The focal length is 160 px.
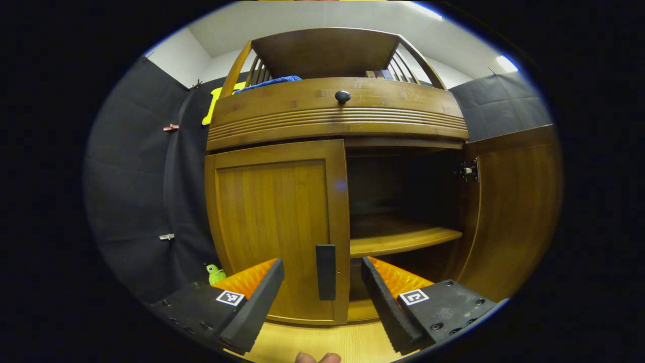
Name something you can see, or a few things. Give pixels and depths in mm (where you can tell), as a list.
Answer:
- table [322, 338]
- shelf [403, 239]: 287 mm
- shoe cabinet [332, 115]: 253 mm

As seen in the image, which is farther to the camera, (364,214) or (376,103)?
(364,214)

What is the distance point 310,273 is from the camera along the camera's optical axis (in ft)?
0.85

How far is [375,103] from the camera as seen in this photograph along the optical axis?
0.25 meters

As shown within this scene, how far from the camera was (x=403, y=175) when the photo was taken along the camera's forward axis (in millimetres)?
583

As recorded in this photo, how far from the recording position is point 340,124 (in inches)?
9.89

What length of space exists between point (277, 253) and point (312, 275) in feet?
0.27

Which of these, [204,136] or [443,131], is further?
[204,136]

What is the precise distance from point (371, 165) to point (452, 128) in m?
0.38

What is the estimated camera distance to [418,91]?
240 millimetres

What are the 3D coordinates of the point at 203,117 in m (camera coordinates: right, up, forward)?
(-0.690, 0.446, 0.679)

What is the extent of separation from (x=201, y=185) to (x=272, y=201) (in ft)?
2.23

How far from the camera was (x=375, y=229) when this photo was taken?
38.2 centimetres

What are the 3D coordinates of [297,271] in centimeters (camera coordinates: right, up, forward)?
(-4.7, -18.9, 26.3)

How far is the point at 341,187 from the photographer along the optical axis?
0.25 m

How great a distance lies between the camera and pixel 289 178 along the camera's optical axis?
26.2 cm

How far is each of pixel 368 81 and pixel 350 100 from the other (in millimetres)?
73
